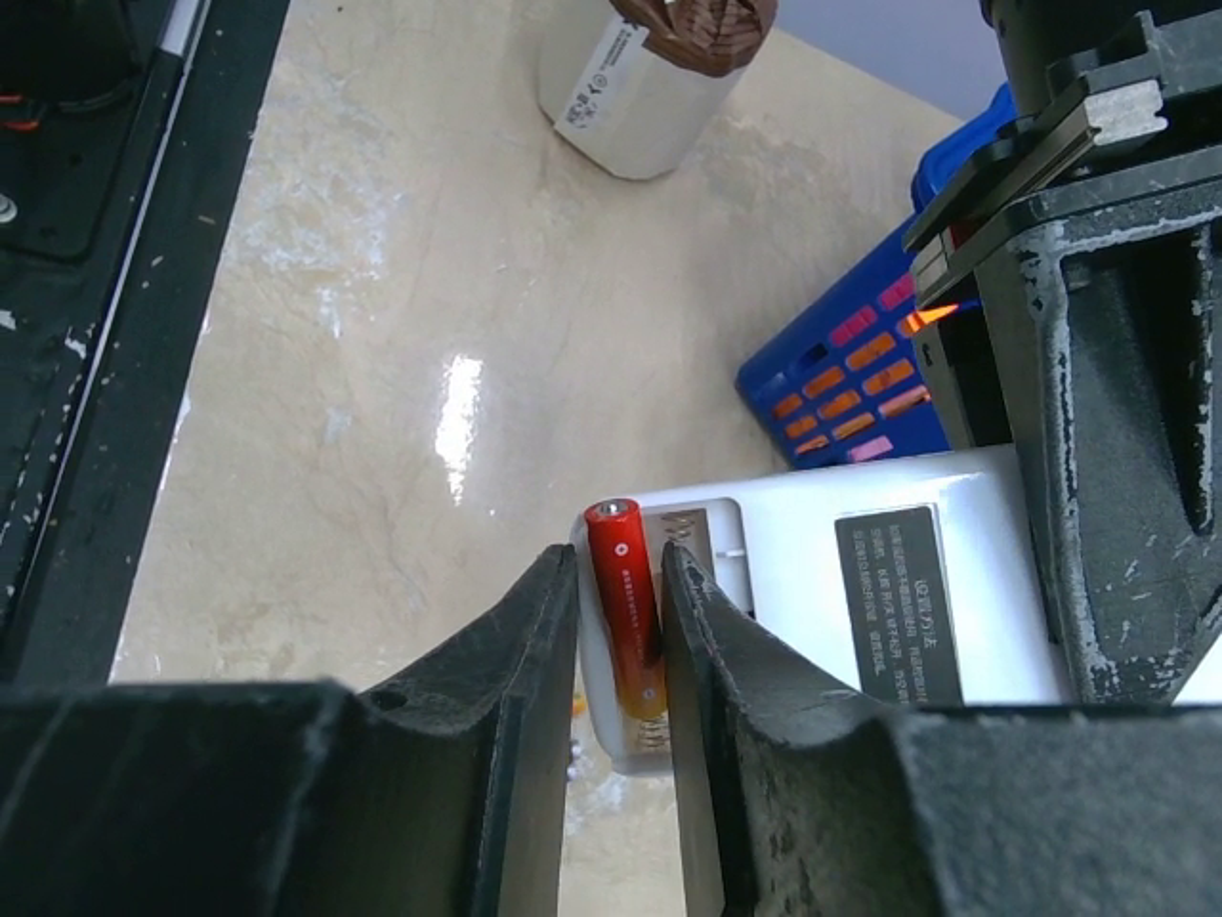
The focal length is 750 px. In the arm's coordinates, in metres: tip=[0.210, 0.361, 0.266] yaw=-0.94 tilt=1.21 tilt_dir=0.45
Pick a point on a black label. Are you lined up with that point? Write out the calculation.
Black label: pixel (888, 549)
Where the gripper would land if lowered straight down: (619, 560)
Offset right in the image ≈ 0.035 m
Offset up in the image ≈ -0.001 m
Image right, in the arm's axes = (cos(yaw), sin(yaw)) = (cos(-0.94), sin(-0.94)) = (0.590, -0.808)
Image up, in the arm's axes = (-sin(yaw), cos(yaw)) = (0.808, 0.590)
Move = offset right × image right + offset up × image up = 0.035 × (0.590, -0.808) + (-0.001) × (0.808, 0.590) = (0.020, -0.029) m
Target = tip + move = (0.210, 0.361) + (0.020, -0.029) = (0.230, 0.332) m
Length of the move = √(0.020² + (-0.029)²) = 0.035 m
Lined up (within 0.02 m)? 0.035 ≥ 0.02, so no
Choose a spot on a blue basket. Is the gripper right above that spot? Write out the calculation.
Blue basket: pixel (833, 386)
Where the gripper would land if lowered straight down: (619, 560)
Offset right in the image ≈ 0.208 m
Offset up in the image ≈ 0.140 m
Image right, in the arm's axes = (cos(yaw), sin(yaw)) = (cos(-0.94), sin(-0.94)) = (0.590, -0.808)
Image up, in the arm's axes = (-sin(yaw), cos(yaw)) = (0.808, 0.590)
Move = offset right × image right + offset up × image up = 0.208 × (0.590, -0.808) + 0.140 × (0.808, 0.590) = (0.236, -0.085) m
Target = tip + move = (0.210, 0.361) + (0.236, -0.085) = (0.446, 0.276) m
Length of the move = √(0.236² + (-0.085)²) = 0.251 m
Lined up (within 0.02 m)? 0.251 ≥ 0.02, so no
